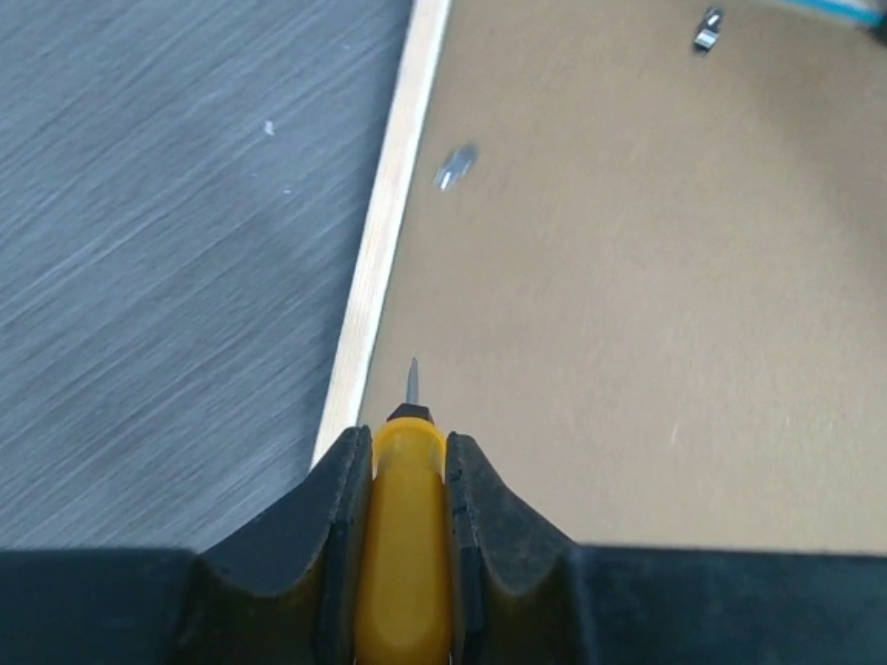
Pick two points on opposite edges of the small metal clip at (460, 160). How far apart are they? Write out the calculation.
Physical size ≈ 2.4 cm
Endpoints: (438, 187), (474, 145)
Size in the image = √((474 - 438)² + (187 - 145)²) = 55 px
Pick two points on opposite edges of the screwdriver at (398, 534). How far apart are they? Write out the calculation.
Physical size ≈ 1.1 cm
Endpoints: (365, 534), (448, 534)
Size in the image = 448 - 365 = 83 px
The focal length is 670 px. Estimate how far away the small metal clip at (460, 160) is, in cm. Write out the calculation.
Depth = focal length × physical size / size in the image = 670 × 2.4 / 55 = 29.2 cm
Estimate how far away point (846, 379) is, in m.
0.313
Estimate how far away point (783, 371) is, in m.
0.308
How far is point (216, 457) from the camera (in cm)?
29.3
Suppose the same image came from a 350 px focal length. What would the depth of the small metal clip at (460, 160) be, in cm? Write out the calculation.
Depth = focal length × physical size / size in the image = 350 × 2.4 / 55 = 15.3 cm
